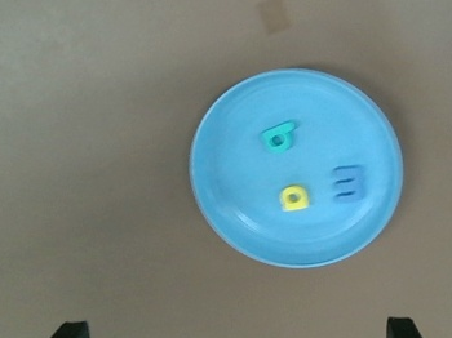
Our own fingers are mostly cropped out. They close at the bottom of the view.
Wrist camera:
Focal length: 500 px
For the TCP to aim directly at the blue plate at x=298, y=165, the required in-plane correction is 0.035 metres to the right and 0.008 metres up.
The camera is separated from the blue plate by 0.489 metres.
